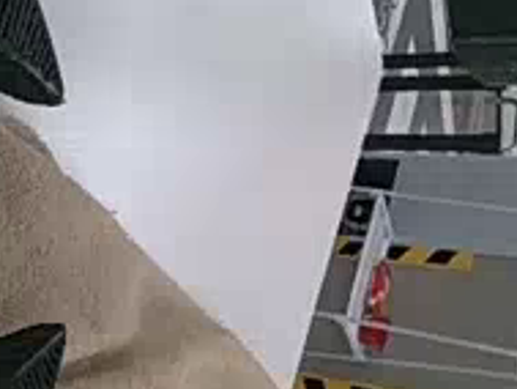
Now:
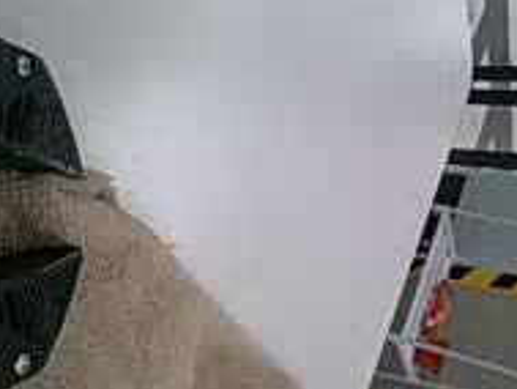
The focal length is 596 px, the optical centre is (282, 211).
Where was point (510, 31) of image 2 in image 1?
[433, 18]
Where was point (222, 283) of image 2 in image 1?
[161, 251]
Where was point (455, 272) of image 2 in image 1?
[393, 252]
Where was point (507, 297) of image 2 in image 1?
[444, 272]
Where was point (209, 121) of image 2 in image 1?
[139, 114]
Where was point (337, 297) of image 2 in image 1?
[267, 265]
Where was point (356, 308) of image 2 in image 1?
[286, 275]
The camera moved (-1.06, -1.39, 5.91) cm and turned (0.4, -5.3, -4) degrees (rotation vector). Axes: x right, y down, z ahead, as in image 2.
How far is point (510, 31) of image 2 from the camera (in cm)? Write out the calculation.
In image 1: (433, 18)
Lens distortion: small
Without the rotation = (433, 18) rotated by (-0.4, 5.3, 4) degrees = (506, 30)
Shift in x = 506 - 510 = -4 px, too small to triangulate
Depth by eye ≈ 536.2 cm
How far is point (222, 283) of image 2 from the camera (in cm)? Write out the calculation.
In image 1: (161, 251)
Lens distortion: small
Without the rotation = (161, 251) rotated by (-0.4, 5.3, 4) degrees = (215, 248)
Shift in y = 248 - 283 = -35 px
Pixels from centre = 248 - 211 = 37 px
Depth = (focal length * move down - pixels from centre * move ahead) / shift = (596 * (-1.39) - 37 * 5.91) / (-35) = (-828.44 - 218.67) / (-35) = -1047.11 / (-35) = 29.9 cm
